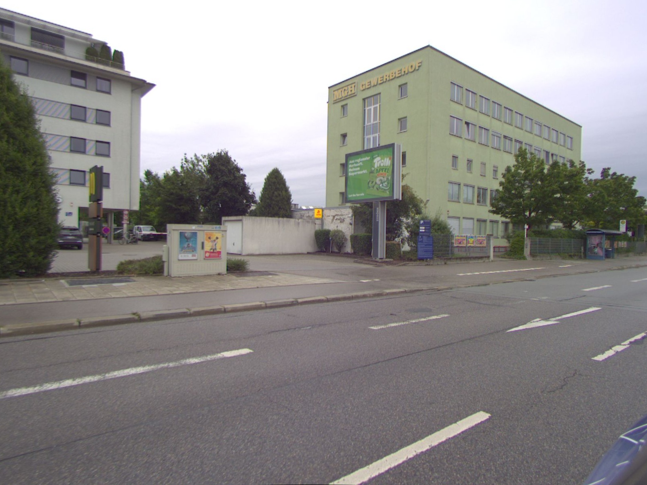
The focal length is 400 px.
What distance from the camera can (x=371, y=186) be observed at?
71.7ft

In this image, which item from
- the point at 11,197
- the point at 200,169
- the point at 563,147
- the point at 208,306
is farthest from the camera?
the point at 563,147

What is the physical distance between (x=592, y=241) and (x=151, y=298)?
130 feet

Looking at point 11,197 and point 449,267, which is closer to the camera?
point 11,197

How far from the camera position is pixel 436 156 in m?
38.8

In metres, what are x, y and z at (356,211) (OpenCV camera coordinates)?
(2.11, -1.93, 25.90)

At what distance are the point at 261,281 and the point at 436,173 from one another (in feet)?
99.4

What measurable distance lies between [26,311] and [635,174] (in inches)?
1994

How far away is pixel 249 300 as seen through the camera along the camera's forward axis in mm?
9544

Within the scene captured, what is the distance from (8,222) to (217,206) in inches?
1000

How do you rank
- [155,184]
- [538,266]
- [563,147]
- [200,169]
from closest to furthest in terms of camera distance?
[538,266] < [200,169] < [155,184] < [563,147]

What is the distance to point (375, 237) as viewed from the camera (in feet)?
70.4

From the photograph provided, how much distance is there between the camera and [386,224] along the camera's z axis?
23.9m

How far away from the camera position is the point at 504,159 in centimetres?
4753

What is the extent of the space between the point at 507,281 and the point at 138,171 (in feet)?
111

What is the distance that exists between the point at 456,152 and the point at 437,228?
21295mm

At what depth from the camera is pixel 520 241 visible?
30788 millimetres

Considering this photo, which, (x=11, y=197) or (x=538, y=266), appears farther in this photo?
(x=538, y=266)

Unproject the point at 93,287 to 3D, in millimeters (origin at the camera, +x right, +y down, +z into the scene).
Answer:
(-5800, 1085, 9944)

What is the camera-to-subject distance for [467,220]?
42.8 metres

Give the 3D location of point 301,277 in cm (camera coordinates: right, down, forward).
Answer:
(-78, 116, 1389)

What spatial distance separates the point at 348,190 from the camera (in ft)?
75.9

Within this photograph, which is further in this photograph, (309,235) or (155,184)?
(155,184)
